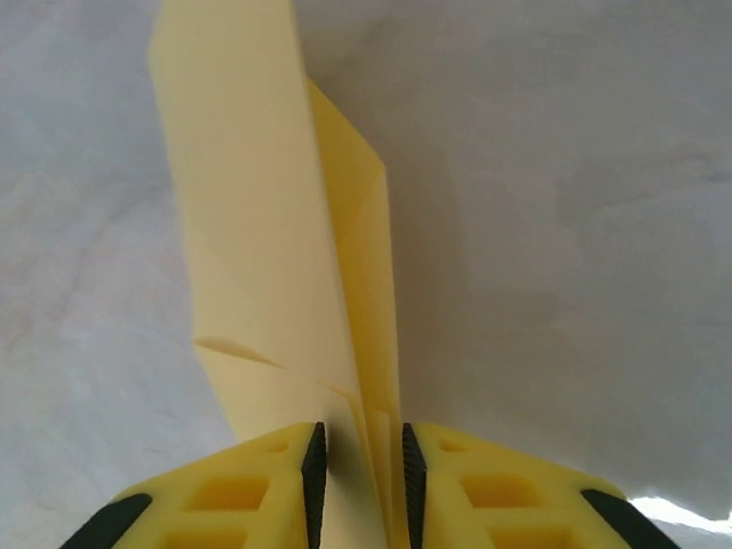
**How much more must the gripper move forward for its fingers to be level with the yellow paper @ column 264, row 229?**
2.2 inches

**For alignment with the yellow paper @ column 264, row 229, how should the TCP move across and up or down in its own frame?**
left: 1.1 inches, up: 1.1 inches

